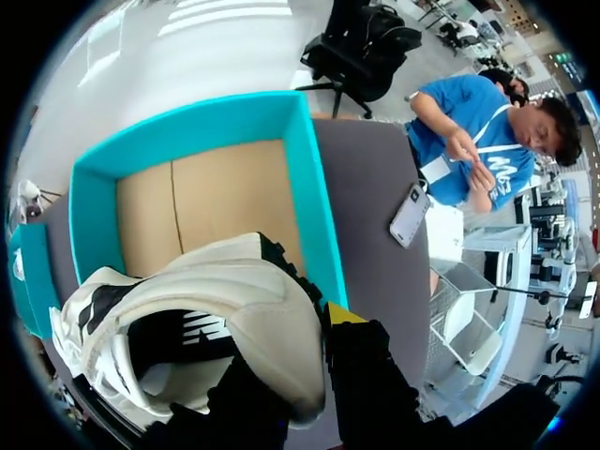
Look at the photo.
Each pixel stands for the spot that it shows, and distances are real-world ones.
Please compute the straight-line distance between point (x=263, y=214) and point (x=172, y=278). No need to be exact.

10 inches

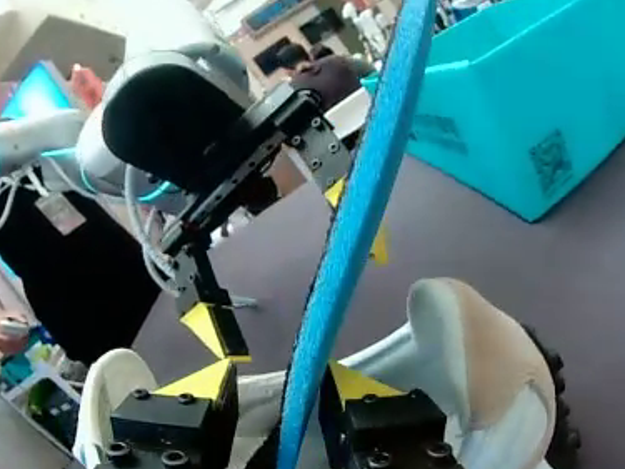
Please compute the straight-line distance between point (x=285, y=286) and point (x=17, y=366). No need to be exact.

79 inches

